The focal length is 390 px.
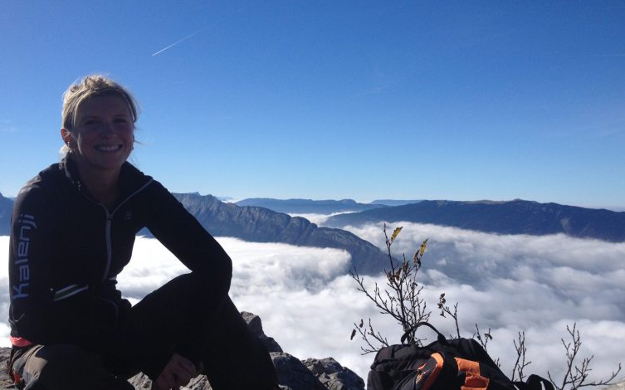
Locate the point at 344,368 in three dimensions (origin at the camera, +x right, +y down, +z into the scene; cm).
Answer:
(73, 389, 884)

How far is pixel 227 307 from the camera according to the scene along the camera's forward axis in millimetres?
3477

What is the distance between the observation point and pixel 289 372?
5.59 m

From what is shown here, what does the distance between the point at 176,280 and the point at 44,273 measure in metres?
0.96

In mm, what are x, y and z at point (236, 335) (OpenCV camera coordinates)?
(-643, 1198, 3347)

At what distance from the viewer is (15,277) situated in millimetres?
2947

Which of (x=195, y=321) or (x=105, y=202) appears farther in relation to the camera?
(x=105, y=202)

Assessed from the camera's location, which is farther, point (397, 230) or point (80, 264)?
point (397, 230)

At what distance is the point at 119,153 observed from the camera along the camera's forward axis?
3.62 m

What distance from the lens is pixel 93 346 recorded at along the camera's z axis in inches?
116

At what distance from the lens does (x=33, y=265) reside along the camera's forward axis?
2.98m

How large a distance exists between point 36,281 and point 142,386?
9.13ft

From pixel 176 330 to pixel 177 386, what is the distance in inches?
16.5

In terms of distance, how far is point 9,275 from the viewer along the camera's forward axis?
118 inches

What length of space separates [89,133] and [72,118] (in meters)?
0.27

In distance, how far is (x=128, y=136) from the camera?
3703 millimetres

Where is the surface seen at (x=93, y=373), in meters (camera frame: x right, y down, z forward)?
(-1.43, 1.17, 2.56)

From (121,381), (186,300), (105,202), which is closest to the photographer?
(121,381)

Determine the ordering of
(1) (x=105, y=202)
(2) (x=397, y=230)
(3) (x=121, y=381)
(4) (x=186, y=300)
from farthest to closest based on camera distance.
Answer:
(2) (x=397, y=230)
(1) (x=105, y=202)
(4) (x=186, y=300)
(3) (x=121, y=381)

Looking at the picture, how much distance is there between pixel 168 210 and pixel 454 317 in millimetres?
5330

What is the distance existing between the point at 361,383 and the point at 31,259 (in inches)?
265

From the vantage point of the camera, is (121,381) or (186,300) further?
(186,300)

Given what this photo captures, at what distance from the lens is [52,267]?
3.10 metres
